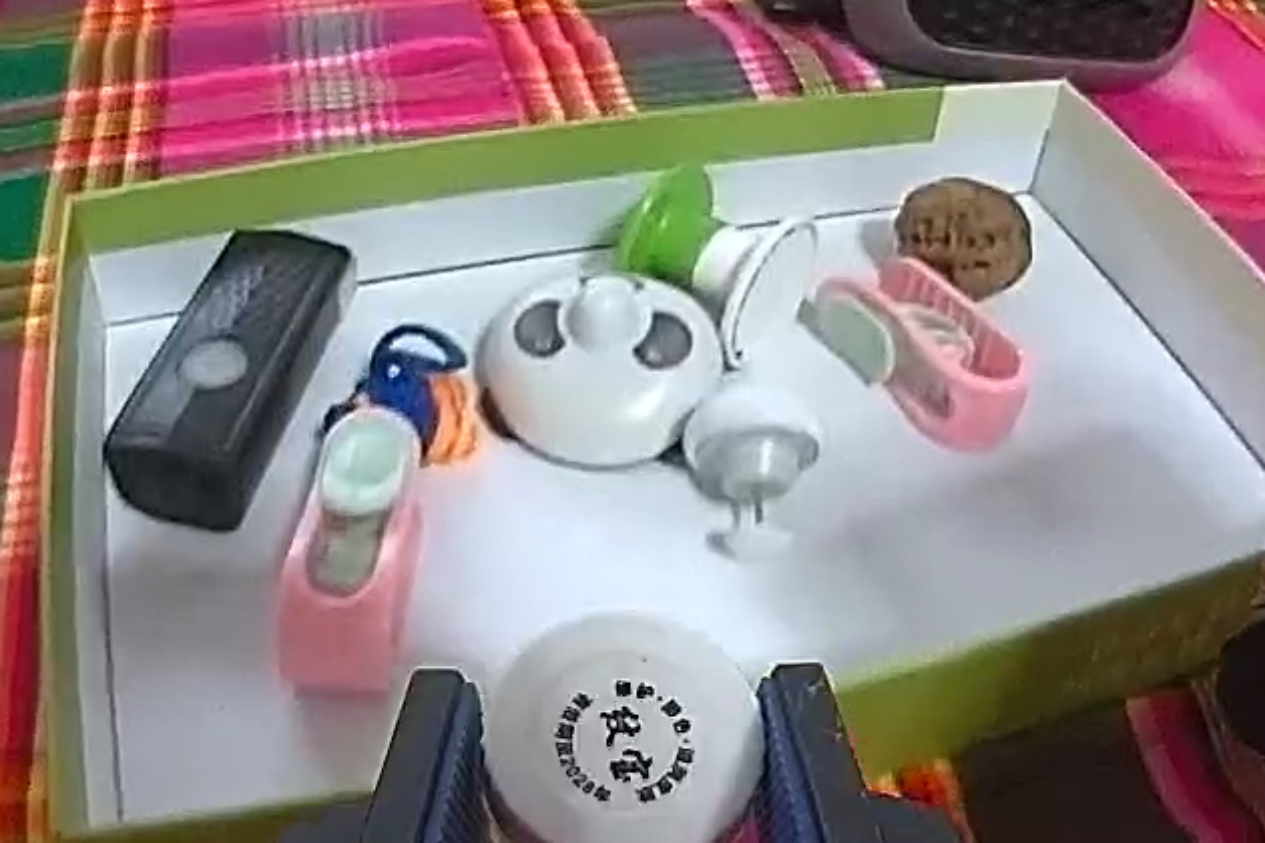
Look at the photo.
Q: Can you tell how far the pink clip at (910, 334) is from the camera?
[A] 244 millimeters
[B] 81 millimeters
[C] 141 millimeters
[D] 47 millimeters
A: A
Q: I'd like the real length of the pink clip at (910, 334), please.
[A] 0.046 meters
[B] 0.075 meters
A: A
